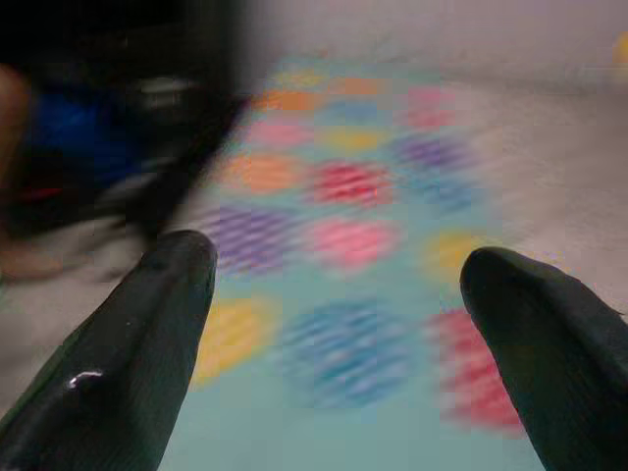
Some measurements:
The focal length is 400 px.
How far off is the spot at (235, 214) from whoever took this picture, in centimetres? 60.3
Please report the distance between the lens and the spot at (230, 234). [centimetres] 56.3
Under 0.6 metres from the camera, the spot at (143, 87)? Nope
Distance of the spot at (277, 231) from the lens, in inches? 23.0
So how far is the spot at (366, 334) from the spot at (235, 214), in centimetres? 27.5
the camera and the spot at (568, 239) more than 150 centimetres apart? Nope
